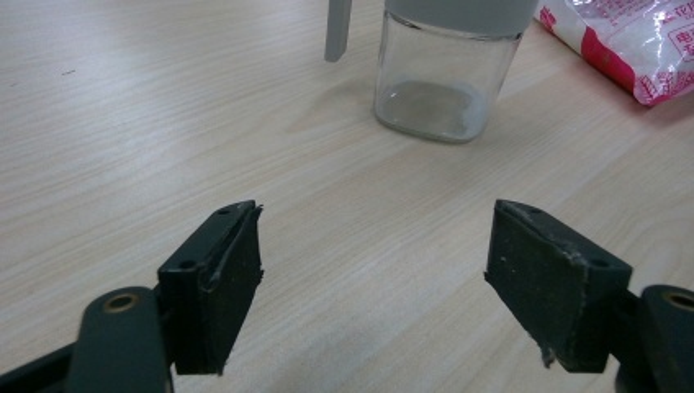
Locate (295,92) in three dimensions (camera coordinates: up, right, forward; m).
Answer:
(0.072, -0.035, 0.249)

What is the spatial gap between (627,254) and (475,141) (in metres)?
0.097

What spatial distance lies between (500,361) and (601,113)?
0.211 metres

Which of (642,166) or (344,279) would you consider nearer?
(344,279)

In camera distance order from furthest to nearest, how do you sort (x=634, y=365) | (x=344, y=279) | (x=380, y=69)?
(x=380, y=69) > (x=344, y=279) > (x=634, y=365)

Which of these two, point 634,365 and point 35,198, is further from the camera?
point 35,198

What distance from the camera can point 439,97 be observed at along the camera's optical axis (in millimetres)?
202

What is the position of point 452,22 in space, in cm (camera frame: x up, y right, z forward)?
(8.8, 5.4, 17.8)

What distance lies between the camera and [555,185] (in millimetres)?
194

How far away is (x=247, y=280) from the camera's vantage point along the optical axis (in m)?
0.087

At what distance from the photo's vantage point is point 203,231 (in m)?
0.079

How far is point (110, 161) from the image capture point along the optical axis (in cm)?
19.0

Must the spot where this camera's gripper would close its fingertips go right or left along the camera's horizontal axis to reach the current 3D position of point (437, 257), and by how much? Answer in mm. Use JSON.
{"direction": "right", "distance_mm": 31}

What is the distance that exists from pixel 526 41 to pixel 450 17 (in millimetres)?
203

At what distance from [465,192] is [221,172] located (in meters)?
0.130

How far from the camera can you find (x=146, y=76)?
254 millimetres

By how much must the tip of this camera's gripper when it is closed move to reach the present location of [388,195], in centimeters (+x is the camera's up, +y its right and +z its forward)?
(0.7, 1.2, 7.0)

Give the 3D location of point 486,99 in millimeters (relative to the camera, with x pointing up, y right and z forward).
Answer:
(56, 82, 205)

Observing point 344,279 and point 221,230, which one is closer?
point 221,230

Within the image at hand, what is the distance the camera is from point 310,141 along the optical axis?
0.692 feet

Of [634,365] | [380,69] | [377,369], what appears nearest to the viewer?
[634,365]

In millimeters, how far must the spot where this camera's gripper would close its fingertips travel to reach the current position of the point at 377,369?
56

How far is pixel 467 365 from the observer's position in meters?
0.127

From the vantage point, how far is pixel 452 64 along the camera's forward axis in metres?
0.192

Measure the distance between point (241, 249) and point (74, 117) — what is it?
0.204 metres

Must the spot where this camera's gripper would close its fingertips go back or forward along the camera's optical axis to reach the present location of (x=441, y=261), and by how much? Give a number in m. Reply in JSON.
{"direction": "forward", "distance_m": 0.044}

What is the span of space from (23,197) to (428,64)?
8.45 inches
